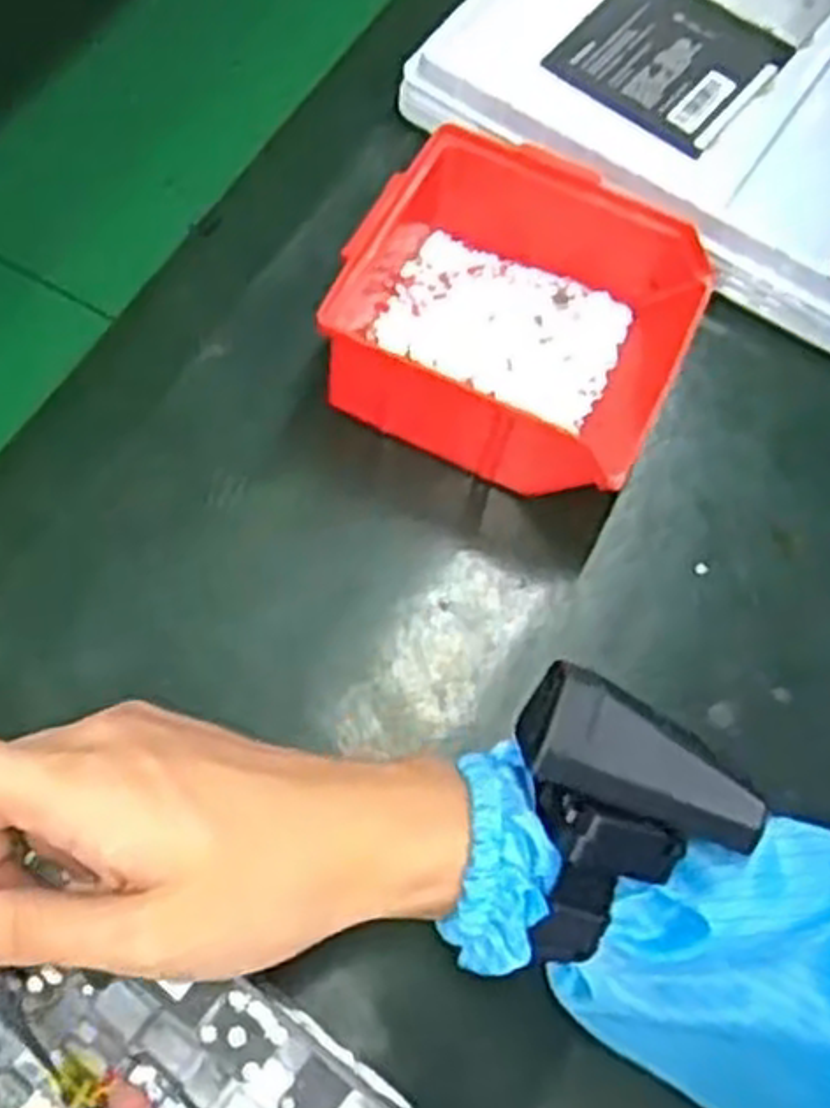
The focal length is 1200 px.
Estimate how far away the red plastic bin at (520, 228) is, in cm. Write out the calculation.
Edge pixels: (347, 240), (669, 394)
True span: about 14.9 cm
Span in pixels = sqrt((669 - 347)^2 + (394 - 240)^2) = 357 px
Distance = focal length * true span / span in pixels = 1200 * 14.9 / 357 = 50.1 cm
